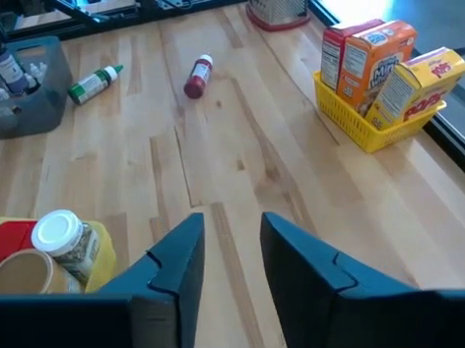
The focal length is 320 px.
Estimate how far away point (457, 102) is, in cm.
167.1
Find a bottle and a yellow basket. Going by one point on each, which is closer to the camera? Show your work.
Bottle: at (96, 83), depth ≈ 60.2 cm
Yellow basket: at (373, 139), depth ≈ 42.3 cm
Comparison: 42.3 < 60.2
Closer to the camera: yellow basket
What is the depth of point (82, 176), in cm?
49.0
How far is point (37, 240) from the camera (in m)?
0.30
